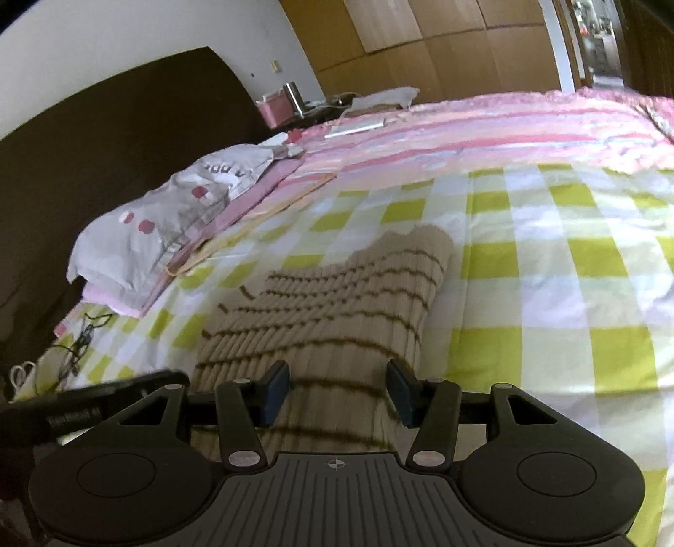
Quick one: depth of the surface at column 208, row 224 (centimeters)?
It's about 64.0 centimeters away.

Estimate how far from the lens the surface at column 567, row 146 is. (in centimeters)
The camera is 40.0 centimeters from the surface at column 567, row 146.

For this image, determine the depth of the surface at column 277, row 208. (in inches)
Somewhere near 25.3 inches.

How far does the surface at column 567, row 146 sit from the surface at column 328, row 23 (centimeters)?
The distance is about 202.0 centimeters.

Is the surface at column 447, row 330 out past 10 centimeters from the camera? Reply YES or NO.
YES

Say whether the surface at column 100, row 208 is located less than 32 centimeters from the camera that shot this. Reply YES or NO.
NO

